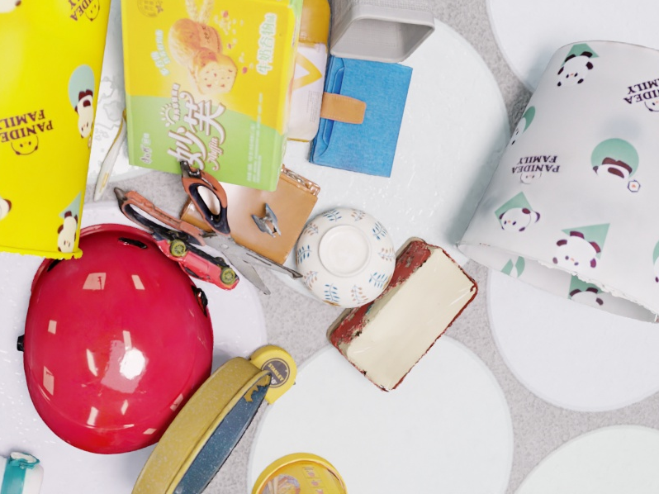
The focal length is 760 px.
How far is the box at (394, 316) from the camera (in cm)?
87.7
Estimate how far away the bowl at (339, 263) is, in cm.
83.9
